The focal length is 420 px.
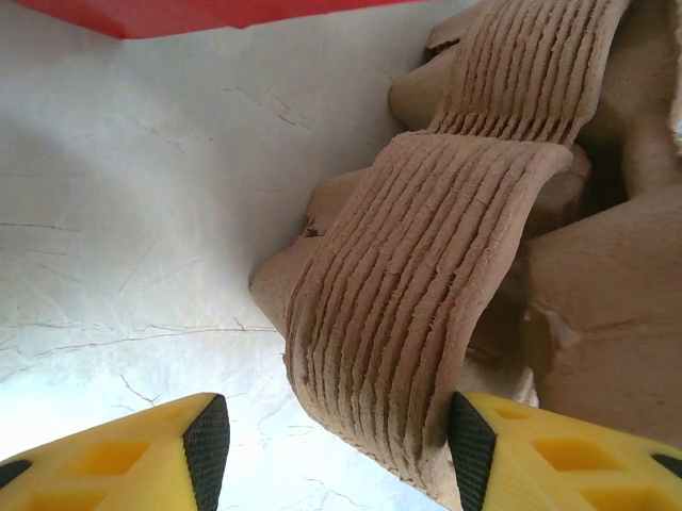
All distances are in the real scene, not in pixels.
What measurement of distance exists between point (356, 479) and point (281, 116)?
22.0 cm

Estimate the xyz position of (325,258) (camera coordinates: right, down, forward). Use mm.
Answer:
(-2, 0, 110)

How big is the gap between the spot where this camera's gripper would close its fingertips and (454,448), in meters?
0.03

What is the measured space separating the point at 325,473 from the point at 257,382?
0.302ft

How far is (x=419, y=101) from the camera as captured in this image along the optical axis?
0.17 m

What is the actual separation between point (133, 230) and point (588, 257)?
121 mm

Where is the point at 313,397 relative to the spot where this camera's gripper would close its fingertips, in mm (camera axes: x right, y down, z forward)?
(-7, 4, 24)

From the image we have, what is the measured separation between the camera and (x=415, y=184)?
0.362 feet

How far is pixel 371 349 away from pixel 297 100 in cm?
9.9

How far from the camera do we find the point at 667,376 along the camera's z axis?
8.6 cm

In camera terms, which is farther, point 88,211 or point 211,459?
point 88,211

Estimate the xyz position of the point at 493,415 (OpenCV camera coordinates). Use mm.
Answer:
(29, 29, 77)

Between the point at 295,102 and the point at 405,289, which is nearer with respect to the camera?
the point at 405,289

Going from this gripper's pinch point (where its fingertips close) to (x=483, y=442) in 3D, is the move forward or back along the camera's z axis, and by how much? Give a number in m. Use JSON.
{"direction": "back", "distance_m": 0.019}

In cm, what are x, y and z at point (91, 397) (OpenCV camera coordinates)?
(-7.2, 4.2, 12.2)

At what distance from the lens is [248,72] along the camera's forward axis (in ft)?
0.45

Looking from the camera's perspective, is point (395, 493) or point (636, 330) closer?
point (636, 330)

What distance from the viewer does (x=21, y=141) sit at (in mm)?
96

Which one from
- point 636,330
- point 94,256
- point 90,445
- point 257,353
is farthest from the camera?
point 257,353

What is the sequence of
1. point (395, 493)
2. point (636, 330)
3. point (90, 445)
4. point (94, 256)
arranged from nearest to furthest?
point (90, 445), point (636, 330), point (94, 256), point (395, 493)

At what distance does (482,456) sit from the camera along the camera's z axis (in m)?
0.07

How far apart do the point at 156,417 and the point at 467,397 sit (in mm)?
60

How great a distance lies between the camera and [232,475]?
6.88 inches

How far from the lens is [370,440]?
106mm

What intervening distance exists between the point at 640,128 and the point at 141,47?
0.14m

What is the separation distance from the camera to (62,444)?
2.66 inches

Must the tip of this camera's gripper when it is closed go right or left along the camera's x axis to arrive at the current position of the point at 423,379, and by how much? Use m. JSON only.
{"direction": "right", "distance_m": 0.019}
